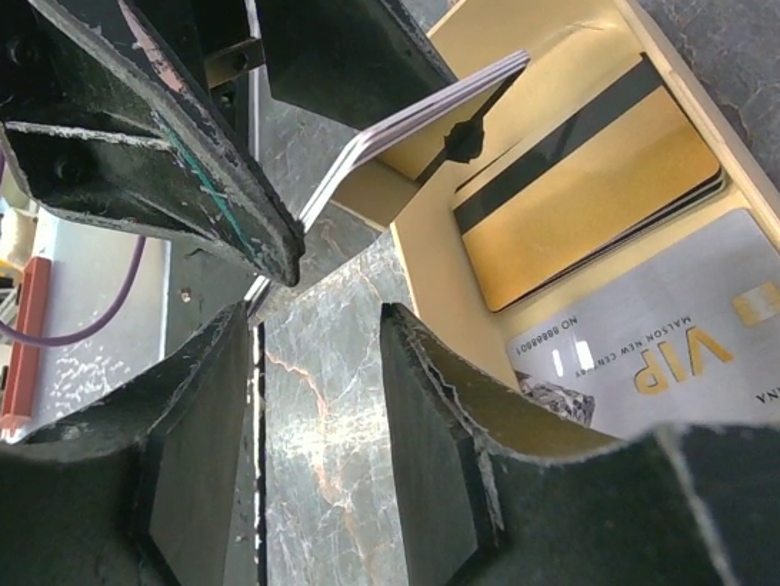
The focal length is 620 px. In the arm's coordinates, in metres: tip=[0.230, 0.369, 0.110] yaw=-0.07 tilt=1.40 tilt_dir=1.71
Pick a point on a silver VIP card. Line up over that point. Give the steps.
Silver VIP card: pixel (699, 342)
Spot straight below the gripper: (533, 369)
Error right in the image ≈ 0.052 m
Error up in the image ≈ -0.001 m
Image right, in the arm's axes = (cos(yaw), sin(yaw)) = (cos(-0.07), sin(-0.07)) = (0.998, -0.070)
Image up, in the arm's axes = (-sin(yaw), cos(yaw)) = (0.070, 0.998)
Move = error right · image right + error up · image up = 0.052 · (0.998, -0.070) + (-0.001) · (0.070, 0.998) = (0.052, -0.005) m
Goal = tip + move = (0.230, 0.369) + (0.052, -0.005) = (0.282, 0.364) m
Distance to move = √(0.052² + (-0.005)²) = 0.052 m
Lined up before the move (within 0.02 m)? 0.052 ≥ 0.02, so no
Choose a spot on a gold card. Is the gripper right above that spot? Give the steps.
Gold card: pixel (623, 165)
Spot straight below the gripper: (533, 369)
Error right in the image ≈ 0.045 m
Error up in the image ≈ 0.056 m
Image right, in the arm's axes = (cos(yaw), sin(yaw)) = (cos(-0.07), sin(-0.07)) = (0.998, -0.070)
Image up, in the arm's axes = (-sin(yaw), cos(yaw)) = (0.070, 0.998)
Move = error right · image right + error up · image up = 0.045 · (0.998, -0.070) + 0.056 · (0.070, 0.998) = (0.049, 0.053) m
Goal = tip + move = (0.230, 0.369) + (0.049, 0.053) = (0.279, 0.422) m
Distance to move = √(0.049² + 0.053²) = 0.072 m
Lined up (within 0.02 m)? 0.072 ≥ 0.02, so no
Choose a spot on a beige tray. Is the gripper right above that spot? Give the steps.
Beige tray: pixel (547, 7)
Spot straight below the gripper: (533, 369)
Error right in the image ≈ 0.035 m
Error up in the image ≈ 0.123 m
Image right, in the arm's axes = (cos(yaw), sin(yaw)) = (cos(-0.07), sin(-0.07)) = (0.998, -0.070)
Image up, in the arm's axes = (-sin(yaw), cos(yaw)) = (0.070, 0.998)
Move = error right · image right + error up · image up = 0.035 · (0.998, -0.070) + 0.123 · (0.070, 0.998) = (0.044, 0.120) m
Goal = tip + move = (0.230, 0.369) + (0.044, 0.120) = (0.274, 0.489) m
Distance to move = √(0.044² + 0.120²) = 0.128 m
Lined up (within 0.02 m)? 0.128 ≥ 0.02, so no
